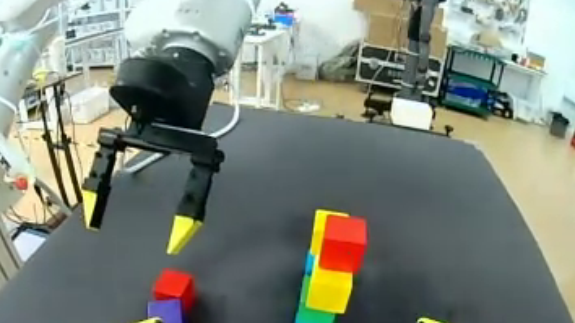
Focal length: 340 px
A gripper closing on the red cube seen at (345, 241) needs an opening of about 0.031m.
As far as I can tell, the purple cube seen at (159, 309) is 0.271m from the camera.
The estimated distance from the purple cube seen at (159, 309) to the red cube seen at (345, 241) is 0.170m.
The yellow cube seen at (330, 289) appears at a camera distance of 0.243m.
From where the picture was taken, the red cube seen at (345, 241) is about 0.236m away.
